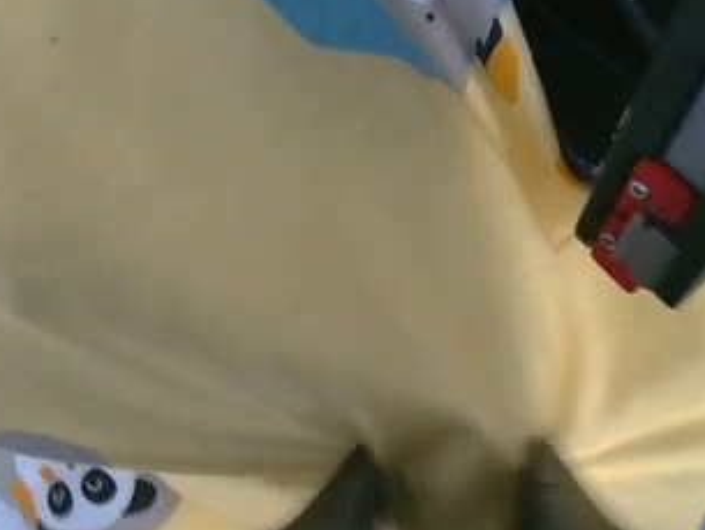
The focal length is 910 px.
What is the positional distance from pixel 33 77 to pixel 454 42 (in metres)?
0.06

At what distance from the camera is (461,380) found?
13.2 cm

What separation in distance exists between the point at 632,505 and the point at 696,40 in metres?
0.09

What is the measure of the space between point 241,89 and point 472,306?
0.04 m

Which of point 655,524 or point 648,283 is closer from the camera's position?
point 648,283

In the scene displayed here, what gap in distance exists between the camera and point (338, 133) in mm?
129

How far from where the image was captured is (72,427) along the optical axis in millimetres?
147

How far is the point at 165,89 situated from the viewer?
0.13 m

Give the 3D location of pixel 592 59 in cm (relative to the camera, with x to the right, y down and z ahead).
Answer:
(3.3, -2.8, 12.4)

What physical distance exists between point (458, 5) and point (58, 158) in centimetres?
5.9

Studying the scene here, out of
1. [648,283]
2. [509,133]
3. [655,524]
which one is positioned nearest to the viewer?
[648,283]

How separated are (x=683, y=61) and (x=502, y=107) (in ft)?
0.14

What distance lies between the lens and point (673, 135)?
0.292 ft

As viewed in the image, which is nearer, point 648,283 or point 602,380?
point 648,283

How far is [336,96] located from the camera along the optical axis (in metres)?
0.13

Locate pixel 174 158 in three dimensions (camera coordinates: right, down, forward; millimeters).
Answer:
(-24, -15, 132)

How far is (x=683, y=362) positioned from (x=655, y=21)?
0.06 meters

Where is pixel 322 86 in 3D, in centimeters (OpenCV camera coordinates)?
(-0.4, -2.4, 12.8)

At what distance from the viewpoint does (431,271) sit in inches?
5.13

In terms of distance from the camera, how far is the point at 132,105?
0.13m

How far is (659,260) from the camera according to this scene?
0.323 ft

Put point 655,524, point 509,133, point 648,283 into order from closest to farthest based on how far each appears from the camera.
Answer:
1. point 648,283
2. point 509,133
3. point 655,524
